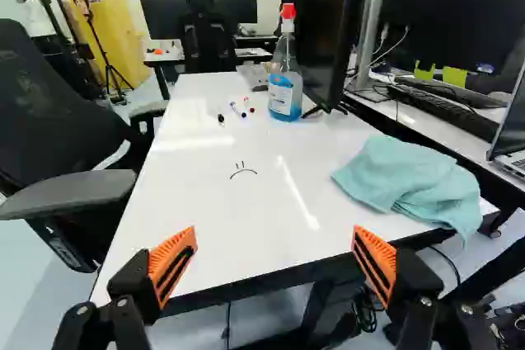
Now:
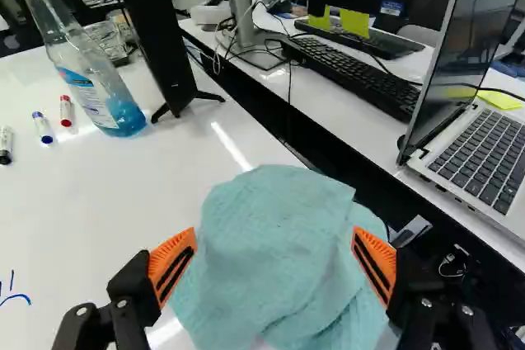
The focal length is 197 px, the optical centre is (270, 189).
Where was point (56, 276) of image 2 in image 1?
[269, 166]
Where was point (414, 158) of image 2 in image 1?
[500, 157]
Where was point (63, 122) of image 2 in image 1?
[250, 109]
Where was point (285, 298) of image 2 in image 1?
[419, 180]
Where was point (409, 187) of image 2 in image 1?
[495, 174]
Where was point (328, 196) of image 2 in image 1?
[438, 155]
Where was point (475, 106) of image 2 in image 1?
out of view
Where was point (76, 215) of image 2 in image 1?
[271, 147]
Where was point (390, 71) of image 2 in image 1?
[479, 114]
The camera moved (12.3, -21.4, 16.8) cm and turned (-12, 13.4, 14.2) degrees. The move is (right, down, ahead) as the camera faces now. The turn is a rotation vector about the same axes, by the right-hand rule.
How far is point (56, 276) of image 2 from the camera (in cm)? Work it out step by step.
In image 1: (269, 166)
Lens distortion: too large to triangulate
Depth by eye ≈ 21.4 cm
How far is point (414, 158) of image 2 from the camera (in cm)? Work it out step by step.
In image 1: (500, 157)
Lens distortion: too large to triangulate
Depth by eye ≈ 29.2 cm
